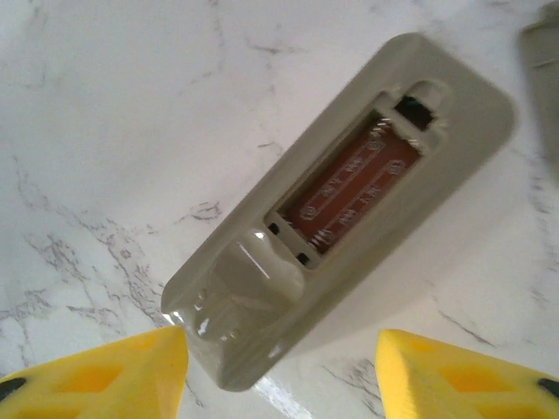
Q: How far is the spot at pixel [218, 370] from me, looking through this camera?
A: 11.5 cm
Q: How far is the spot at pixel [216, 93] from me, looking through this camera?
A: 14.5 cm
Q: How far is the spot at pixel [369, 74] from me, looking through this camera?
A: 10.7 cm
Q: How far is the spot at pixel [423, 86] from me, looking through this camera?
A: 10.0 cm
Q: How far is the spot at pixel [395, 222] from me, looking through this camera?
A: 10.3 cm
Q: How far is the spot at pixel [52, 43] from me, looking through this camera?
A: 17.5 cm
